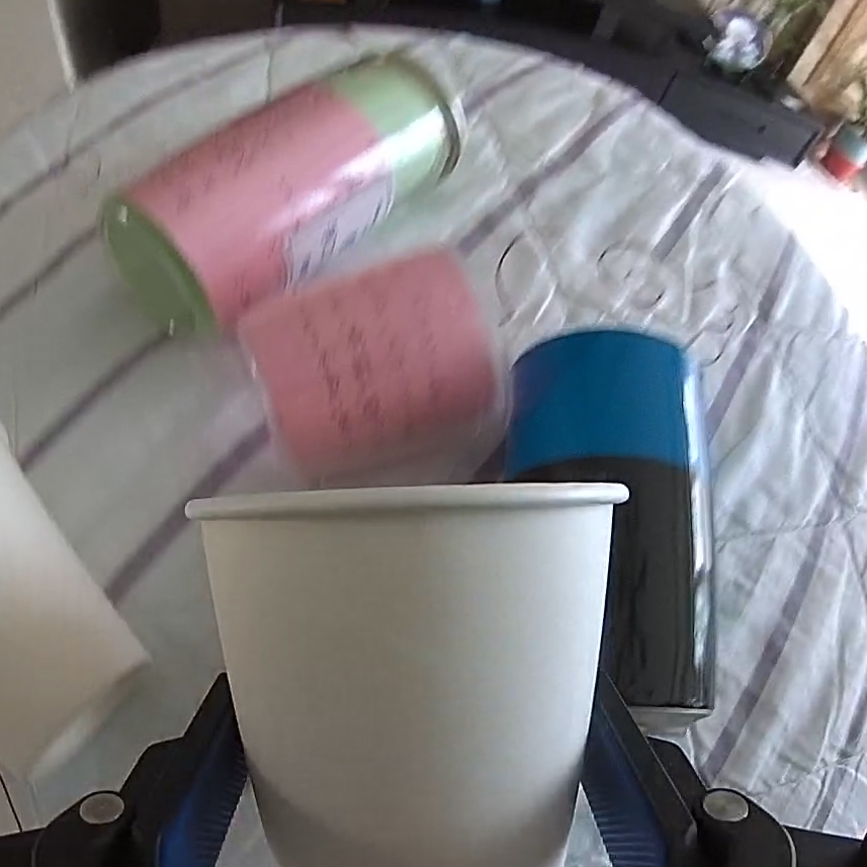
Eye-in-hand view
Should the camera swing right or left to bring the striped grey cloth at 582,206 toward the centre of the view?
Answer: Right
To remove the part of the striped grey cloth at 582,206 from the shot by discarding one half, right or left, which half goes?
Answer: Right
